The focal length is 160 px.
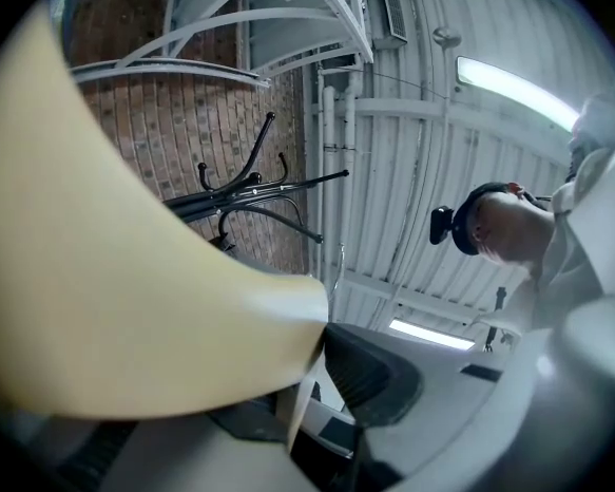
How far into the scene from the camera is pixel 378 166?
1434mm

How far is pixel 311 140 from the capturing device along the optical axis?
1.353 meters

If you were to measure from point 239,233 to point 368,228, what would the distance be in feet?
4.708

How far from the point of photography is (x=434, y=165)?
1.150m

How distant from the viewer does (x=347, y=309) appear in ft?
8.838

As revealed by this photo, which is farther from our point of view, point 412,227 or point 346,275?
point 346,275

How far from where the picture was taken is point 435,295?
1.714m

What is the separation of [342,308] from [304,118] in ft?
9.261

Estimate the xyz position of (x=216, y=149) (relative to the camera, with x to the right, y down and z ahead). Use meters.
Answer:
(-0.472, -0.505, 0.688)

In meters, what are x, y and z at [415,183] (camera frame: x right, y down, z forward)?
(1.051, -0.610, 1.331)

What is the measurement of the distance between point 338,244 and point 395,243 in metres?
0.677

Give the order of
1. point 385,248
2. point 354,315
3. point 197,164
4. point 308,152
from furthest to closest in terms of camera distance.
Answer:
point 354,315
point 385,248
point 308,152
point 197,164

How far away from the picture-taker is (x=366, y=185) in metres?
1.590

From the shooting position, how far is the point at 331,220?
1557mm

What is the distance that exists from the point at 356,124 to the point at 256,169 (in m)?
1.141

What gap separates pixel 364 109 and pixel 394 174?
0.674 meters

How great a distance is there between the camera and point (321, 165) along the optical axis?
1289 millimetres

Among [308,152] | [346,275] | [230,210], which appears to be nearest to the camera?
[230,210]

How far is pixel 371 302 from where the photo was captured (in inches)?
91.87

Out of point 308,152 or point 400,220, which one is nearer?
point 308,152

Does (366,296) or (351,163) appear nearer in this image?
(351,163)

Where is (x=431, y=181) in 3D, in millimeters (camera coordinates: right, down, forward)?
(1175, -609, 1224)

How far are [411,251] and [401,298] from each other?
0.602 meters
